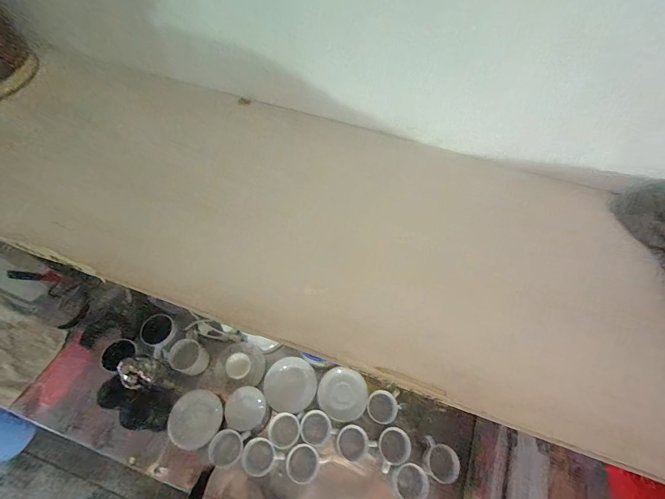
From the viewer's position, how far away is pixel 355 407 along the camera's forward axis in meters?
0.90

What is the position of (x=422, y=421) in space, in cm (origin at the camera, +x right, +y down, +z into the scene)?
(25.7, 49.3, 90.2)

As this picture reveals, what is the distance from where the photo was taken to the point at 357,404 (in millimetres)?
907

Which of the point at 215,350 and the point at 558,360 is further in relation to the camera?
the point at 215,350

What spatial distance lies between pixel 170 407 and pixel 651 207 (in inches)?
45.50

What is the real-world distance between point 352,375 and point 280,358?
0.24 meters

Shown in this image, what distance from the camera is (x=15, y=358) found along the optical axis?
3.130 ft

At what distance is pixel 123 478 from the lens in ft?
4.84

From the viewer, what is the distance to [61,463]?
1.47 meters

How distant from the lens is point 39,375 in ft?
3.20

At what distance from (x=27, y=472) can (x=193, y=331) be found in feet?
4.57

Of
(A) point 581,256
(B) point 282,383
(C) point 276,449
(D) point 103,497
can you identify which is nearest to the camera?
(A) point 581,256

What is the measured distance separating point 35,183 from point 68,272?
0.35 metres

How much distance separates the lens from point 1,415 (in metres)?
1.29

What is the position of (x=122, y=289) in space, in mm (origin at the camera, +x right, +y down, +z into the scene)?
(-625, 120, 939)

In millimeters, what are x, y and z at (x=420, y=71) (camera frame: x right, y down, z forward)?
(191, -386, 683)

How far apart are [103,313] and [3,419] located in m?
0.93

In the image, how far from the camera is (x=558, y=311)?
14.58 inches

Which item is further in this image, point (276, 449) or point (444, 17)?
point (276, 449)

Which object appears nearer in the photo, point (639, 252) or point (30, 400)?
point (639, 252)

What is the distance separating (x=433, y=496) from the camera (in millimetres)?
965

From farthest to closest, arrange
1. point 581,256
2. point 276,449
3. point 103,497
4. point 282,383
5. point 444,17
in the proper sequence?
point 103,497
point 282,383
point 276,449
point 444,17
point 581,256

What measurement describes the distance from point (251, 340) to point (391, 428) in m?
0.49
